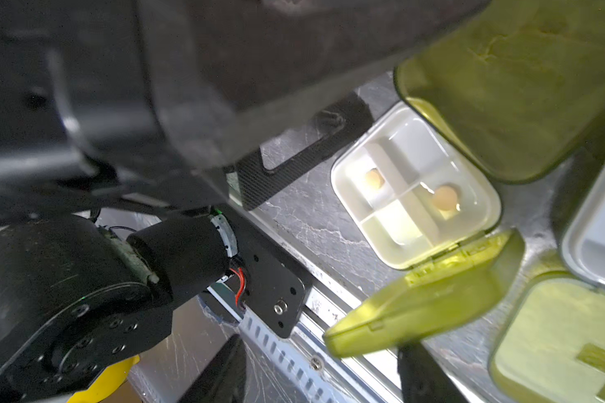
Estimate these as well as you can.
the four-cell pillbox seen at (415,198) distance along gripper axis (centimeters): 5.9
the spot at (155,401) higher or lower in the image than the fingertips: lower
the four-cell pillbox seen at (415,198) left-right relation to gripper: right
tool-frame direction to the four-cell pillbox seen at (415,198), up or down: up
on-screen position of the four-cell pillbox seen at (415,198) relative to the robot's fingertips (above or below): above
